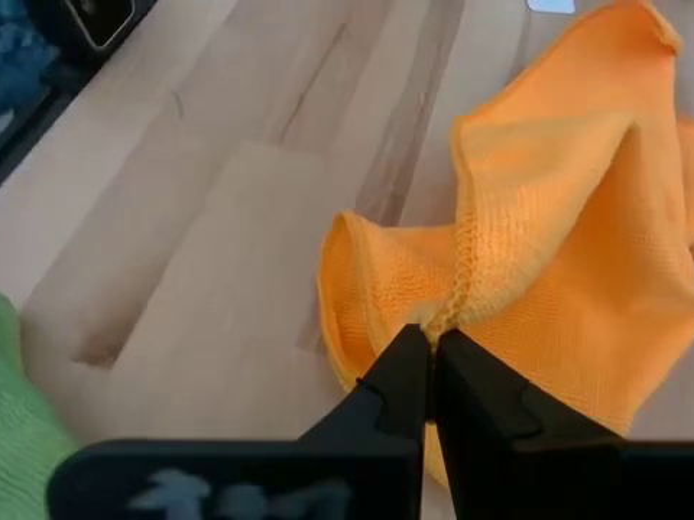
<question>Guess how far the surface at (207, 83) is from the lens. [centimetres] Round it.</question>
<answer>27</answer>
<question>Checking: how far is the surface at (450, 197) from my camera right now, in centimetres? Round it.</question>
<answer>24</answer>
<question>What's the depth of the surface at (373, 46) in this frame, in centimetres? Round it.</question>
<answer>29</answer>
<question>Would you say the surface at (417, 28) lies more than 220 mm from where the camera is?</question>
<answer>Yes</answer>
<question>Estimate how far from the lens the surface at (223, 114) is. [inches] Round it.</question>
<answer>10</answer>
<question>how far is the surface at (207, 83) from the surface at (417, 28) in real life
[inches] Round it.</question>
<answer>5</answer>
